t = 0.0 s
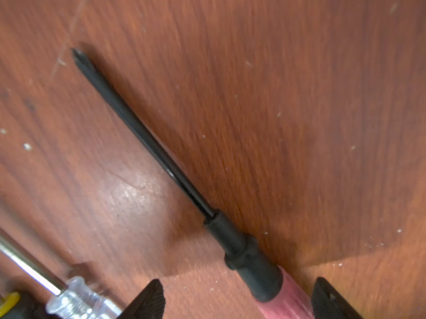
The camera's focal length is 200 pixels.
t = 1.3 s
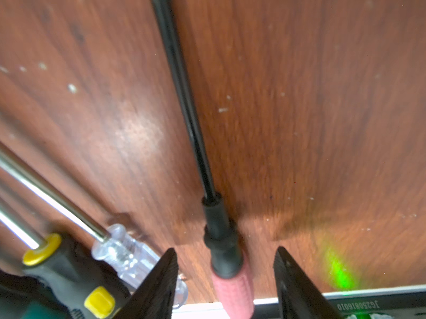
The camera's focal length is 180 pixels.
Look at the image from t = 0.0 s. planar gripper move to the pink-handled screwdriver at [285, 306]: 2 cm to the right, 0 cm down
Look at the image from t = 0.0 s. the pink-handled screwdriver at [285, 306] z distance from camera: 9 cm
